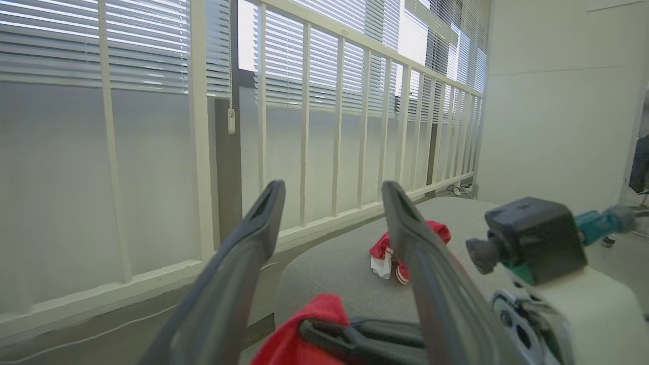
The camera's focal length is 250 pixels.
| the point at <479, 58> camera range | 260.2 cm |
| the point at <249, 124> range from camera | 100.4 cm |
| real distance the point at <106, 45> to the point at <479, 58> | 312.0 cm |
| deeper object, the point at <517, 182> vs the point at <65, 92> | the point at <517, 182> |
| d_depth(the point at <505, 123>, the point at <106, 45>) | 190.6 cm |
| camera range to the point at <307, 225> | 105.8 cm |
